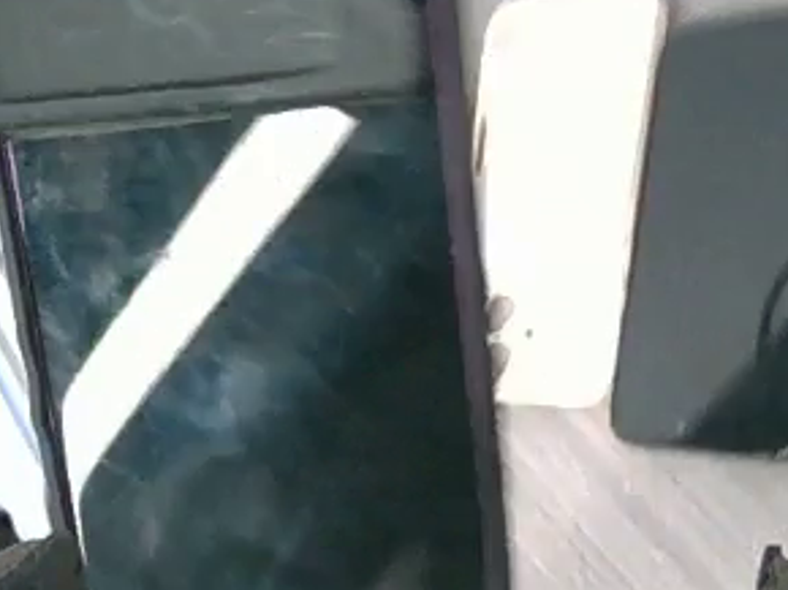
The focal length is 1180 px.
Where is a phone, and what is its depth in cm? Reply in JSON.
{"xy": [751, 150], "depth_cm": 38.4}
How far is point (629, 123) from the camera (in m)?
0.418
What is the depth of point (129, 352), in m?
0.183
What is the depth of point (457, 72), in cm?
16.6
